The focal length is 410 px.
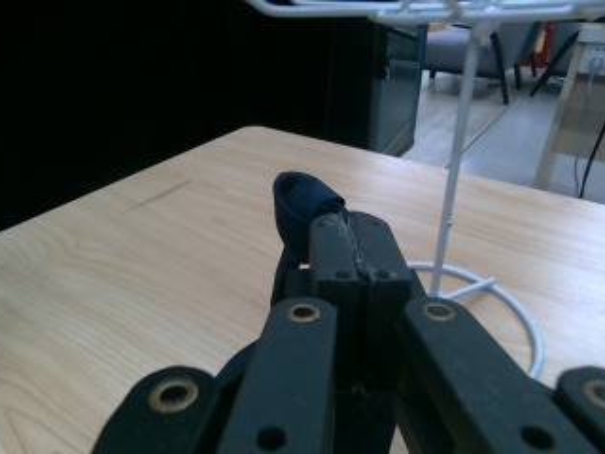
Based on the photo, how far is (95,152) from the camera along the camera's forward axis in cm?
113.7

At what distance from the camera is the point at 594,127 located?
1.255 metres

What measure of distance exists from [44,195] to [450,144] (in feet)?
6.553

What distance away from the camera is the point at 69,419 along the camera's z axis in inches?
9.40

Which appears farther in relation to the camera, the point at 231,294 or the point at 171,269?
the point at 171,269

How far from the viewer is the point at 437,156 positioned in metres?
2.197

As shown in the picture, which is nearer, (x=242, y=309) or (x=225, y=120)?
(x=242, y=309)

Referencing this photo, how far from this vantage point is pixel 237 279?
1.116 ft

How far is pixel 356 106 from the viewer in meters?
1.481

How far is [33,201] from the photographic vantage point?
103.9 centimetres

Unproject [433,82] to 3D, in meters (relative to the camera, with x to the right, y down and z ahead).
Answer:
(1.156, -1.272, 3.572)

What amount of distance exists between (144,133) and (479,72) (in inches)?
102.73

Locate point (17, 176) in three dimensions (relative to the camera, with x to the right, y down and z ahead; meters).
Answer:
(-0.679, -0.120, 0.992)

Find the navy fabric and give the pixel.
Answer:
(303,201)

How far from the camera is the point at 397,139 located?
1.945m

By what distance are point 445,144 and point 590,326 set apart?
2186mm

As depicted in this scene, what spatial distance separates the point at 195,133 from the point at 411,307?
4.710 feet

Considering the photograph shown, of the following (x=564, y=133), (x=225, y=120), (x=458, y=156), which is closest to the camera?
(x=458, y=156)
